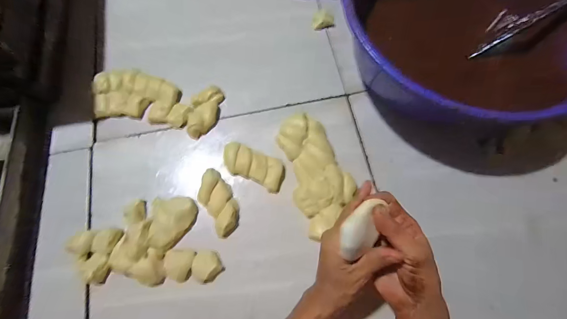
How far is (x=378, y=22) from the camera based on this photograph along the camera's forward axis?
69.2cm

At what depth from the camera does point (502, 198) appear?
47.8 cm

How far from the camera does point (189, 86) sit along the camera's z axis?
635mm

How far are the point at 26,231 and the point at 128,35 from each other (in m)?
0.40

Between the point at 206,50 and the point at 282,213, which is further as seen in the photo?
the point at 206,50

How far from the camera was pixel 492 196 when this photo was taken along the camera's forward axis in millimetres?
492

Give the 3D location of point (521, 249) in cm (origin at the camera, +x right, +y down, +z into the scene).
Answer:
(42.1, 15.9, 45.3)

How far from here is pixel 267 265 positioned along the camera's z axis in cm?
44.5

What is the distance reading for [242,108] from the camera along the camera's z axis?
743 millimetres

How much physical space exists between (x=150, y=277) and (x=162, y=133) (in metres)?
0.25

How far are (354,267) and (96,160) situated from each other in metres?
0.48

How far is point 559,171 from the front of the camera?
458 mm

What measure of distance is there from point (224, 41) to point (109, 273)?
22.63 inches

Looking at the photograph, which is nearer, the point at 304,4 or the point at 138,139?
the point at 138,139

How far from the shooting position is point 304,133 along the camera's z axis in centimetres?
46.7

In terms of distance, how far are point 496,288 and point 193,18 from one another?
85.4 cm

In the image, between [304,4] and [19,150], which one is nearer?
[19,150]

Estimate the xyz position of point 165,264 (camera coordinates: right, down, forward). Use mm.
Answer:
(-191, 169, 412)

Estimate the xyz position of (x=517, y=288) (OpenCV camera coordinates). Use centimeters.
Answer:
(41.7, 23.0, 45.6)

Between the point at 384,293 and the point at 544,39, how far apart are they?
0.55 m

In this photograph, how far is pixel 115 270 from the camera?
408mm

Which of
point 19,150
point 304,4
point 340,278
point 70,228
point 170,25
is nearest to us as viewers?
point 340,278

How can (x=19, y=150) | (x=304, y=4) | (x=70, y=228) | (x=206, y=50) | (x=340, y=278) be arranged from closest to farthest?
1. (x=340, y=278)
2. (x=19, y=150)
3. (x=70, y=228)
4. (x=206, y=50)
5. (x=304, y=4)
